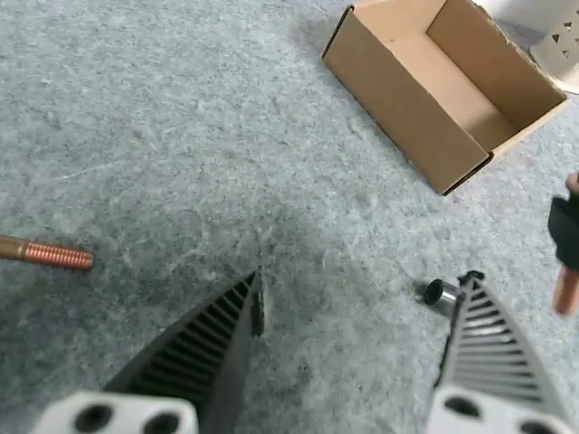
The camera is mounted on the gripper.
Query: the depth at the spot at pixel (347,294)?
a. 23.9 cm b. 11.8 cm c. 48.4 cm
Result: a
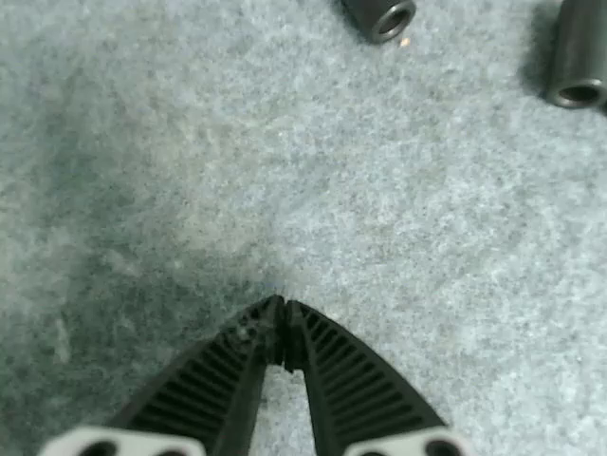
Query: the depth at the spot at pixel (469,231)?
a. 29.2 cm b. 13.8 cm
Result: b
